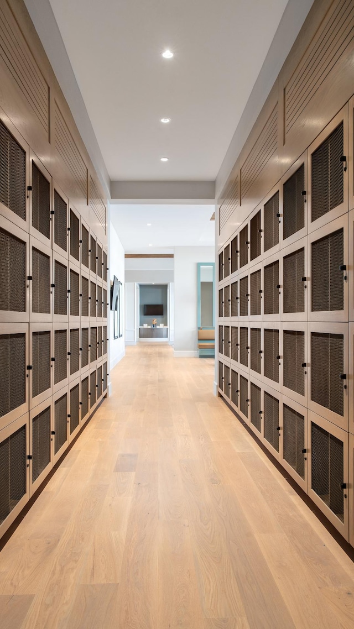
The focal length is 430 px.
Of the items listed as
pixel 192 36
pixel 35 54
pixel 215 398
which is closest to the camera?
pixel 35 54

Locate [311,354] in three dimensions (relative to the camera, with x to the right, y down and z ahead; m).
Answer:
(0.72, 0.21, 2.30)

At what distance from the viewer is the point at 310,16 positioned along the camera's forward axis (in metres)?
2.27

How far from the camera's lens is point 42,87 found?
2588mm

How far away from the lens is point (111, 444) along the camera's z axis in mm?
3611

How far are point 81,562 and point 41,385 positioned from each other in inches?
42.2

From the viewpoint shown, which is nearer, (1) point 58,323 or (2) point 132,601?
(2) point 132,601

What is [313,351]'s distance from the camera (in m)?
2.28

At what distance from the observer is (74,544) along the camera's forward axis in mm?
1983

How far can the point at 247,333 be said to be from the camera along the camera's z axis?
4.01 m

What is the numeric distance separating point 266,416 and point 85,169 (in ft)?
9.09

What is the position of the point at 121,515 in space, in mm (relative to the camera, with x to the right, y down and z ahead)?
(-295, 1065, 2287)

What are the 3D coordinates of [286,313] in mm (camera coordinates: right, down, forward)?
(692, -5, 2721)

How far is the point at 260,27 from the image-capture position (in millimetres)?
2859

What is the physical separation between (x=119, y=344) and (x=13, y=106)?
29.4 ft

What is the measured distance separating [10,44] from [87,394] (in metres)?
3.01

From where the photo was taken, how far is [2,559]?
1852 millimetres

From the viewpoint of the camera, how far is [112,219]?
805 cm

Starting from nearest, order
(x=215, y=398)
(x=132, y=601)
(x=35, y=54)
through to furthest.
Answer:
1. (x=132, y=601)
2. (x=35, y=54)
3. (x=215, y=398)

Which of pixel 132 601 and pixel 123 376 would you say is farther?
pixel 123 376

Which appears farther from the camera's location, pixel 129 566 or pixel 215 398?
pixel 215 398

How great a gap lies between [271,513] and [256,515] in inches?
3.2

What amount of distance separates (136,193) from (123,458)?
3961mm
